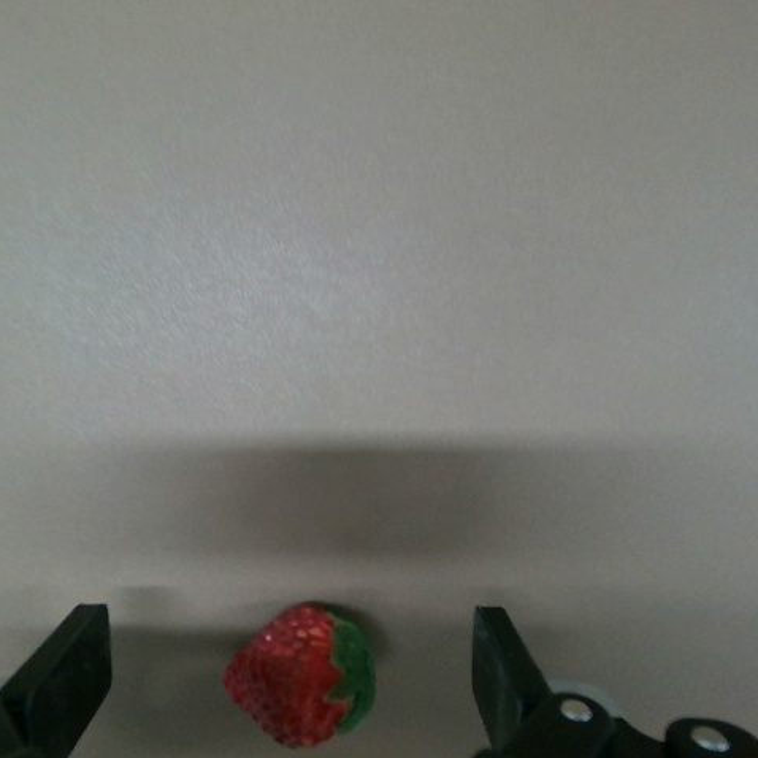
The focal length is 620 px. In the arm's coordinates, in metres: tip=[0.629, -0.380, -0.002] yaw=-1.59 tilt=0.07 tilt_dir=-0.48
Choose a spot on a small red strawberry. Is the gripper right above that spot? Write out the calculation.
Small red strawberry: pixel (303, 677)
Spot straight below the gripper: (293, 619)
Offset right in the picture ≈ 0.003 m
Offset up in the picture ≈ -0.007 m
Picture right, in the arm's axes = (cos(yaw), sin(yaw)) = (cos(-1.59), sin(-1.59)) = (-0.019, -1.000)
Picture up, in the arm's axes = (-sin(yaw), cos(yaw)) = (1.000, -0.019)
Move = offset right × picture right + offset up × picture up = 0.003 × (-0.019, -1.000) + (-0.007) × (1.000, -0.019) = (-0.007, -0.003) m
Goal = tip + move = (0.629, -0.380) + (-0.007, -0.003) = (0.622, -0.383) m
Distance to move = √((-0.007)² + (-0.003)²) = 0.008 m
Lined up (within 0.02 m)? 0.008 < 0.02, so yes
